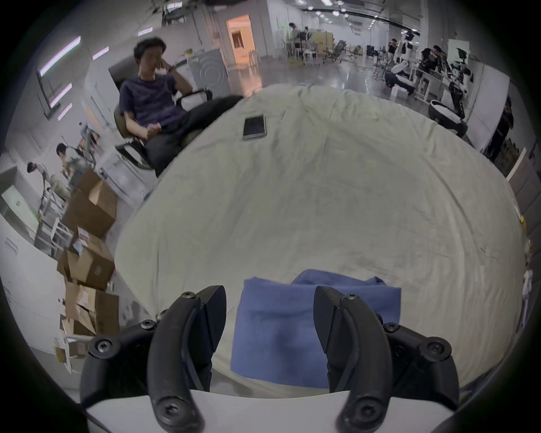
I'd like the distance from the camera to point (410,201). 29.2 cm
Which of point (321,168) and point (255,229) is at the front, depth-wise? point (255,229)
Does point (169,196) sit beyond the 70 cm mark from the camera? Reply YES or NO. NO
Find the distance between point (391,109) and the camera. 54.4 cm
